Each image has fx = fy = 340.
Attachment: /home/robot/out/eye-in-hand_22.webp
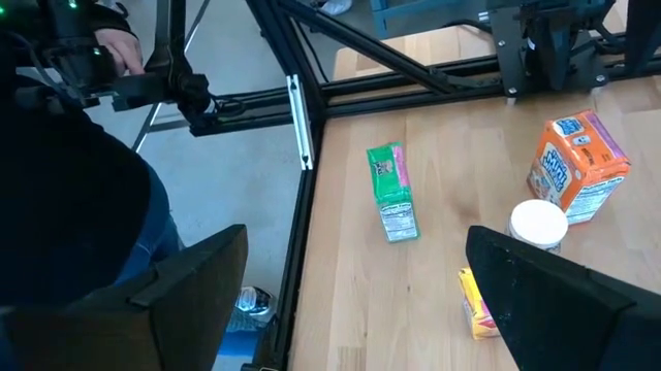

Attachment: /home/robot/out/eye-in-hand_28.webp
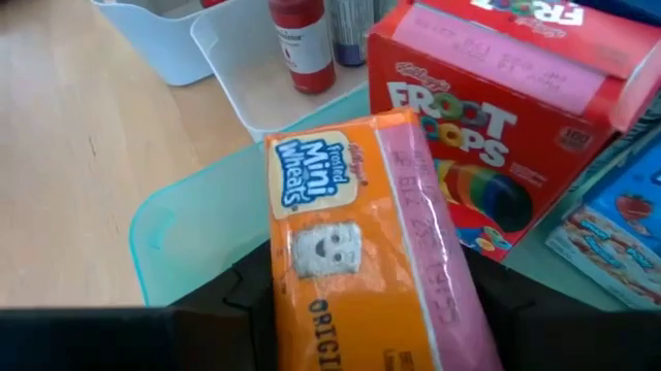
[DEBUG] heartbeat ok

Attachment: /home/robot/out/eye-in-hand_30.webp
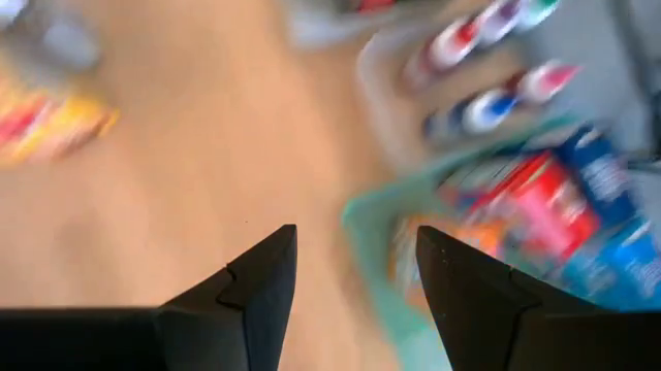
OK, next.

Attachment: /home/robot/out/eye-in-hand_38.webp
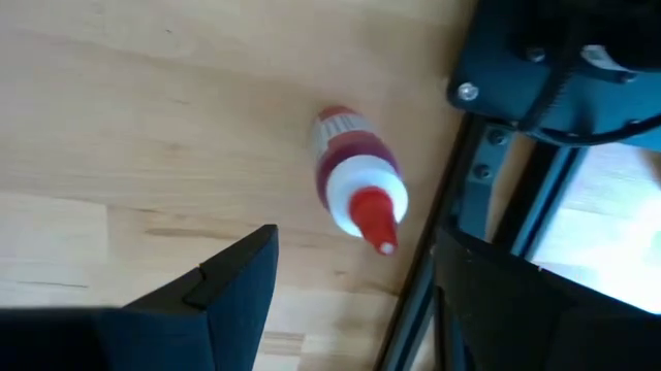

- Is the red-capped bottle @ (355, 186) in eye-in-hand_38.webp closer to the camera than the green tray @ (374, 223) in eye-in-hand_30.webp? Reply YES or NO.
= YES
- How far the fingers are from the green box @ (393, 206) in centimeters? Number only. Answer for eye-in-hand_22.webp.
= 25.9
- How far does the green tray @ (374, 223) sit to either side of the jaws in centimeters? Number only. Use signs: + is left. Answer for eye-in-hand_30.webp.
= -3.7
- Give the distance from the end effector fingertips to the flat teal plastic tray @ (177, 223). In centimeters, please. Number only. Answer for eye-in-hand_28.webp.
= 9.4
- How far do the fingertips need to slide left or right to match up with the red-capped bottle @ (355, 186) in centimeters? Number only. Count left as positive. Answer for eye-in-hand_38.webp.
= 0.2
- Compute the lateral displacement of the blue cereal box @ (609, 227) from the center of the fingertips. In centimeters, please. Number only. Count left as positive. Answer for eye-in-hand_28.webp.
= -10.5
